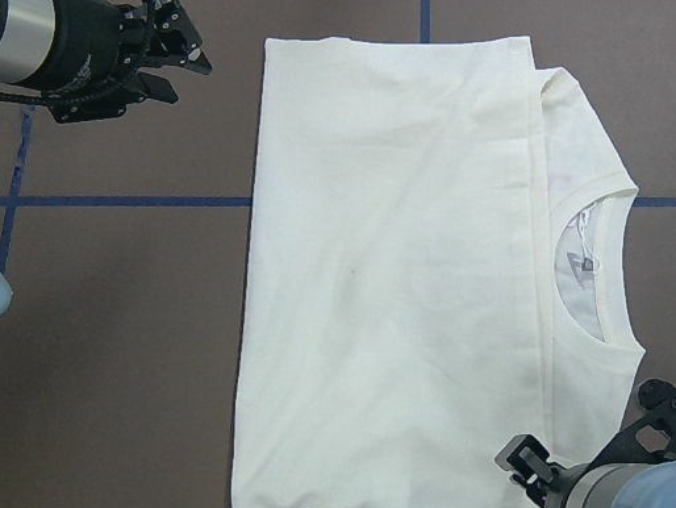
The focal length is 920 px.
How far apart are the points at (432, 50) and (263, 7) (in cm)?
18.9
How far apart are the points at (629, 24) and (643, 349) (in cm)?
36.6
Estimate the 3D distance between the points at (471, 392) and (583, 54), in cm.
39.3
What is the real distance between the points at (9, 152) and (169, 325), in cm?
25.1
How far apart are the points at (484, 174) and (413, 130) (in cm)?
8.2
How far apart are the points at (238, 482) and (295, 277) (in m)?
0.196
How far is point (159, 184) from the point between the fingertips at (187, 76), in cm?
16.7
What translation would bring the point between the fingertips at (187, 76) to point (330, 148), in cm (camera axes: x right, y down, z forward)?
10.2, 3.4, 13.8
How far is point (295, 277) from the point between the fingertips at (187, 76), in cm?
20.0
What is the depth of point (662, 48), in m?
0.968
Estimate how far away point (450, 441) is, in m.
0.794
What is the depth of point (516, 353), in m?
0.838
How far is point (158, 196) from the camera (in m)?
0.898
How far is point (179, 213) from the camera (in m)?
0.892
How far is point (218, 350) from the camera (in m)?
0.846
